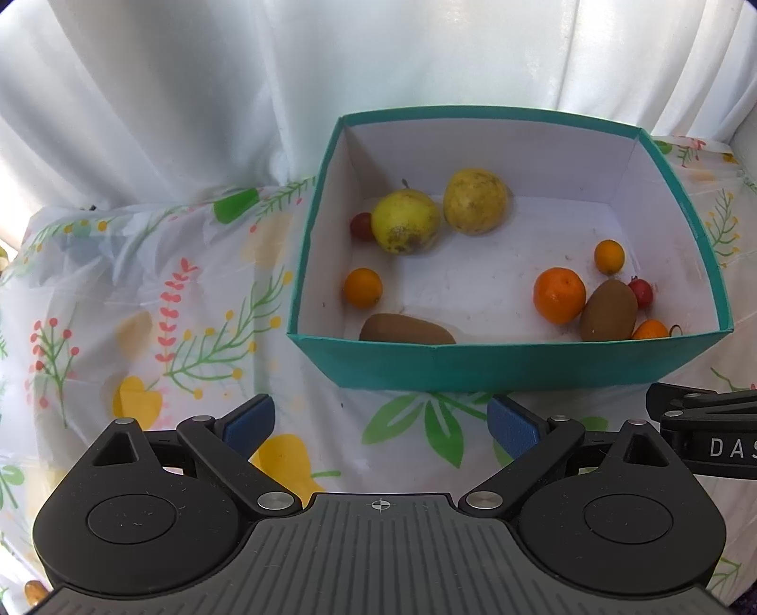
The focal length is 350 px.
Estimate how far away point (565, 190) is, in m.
0.319
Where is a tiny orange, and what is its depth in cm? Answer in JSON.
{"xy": [364, 289], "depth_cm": 28.3}
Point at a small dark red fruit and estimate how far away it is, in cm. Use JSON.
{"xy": [642, 289], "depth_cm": 25.0}
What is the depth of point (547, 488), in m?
0.060
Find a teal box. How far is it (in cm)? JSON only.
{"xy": [585, 182], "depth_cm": 30.3}
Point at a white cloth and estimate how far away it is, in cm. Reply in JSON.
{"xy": [127, 101], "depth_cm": 21.7}
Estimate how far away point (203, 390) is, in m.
0.292
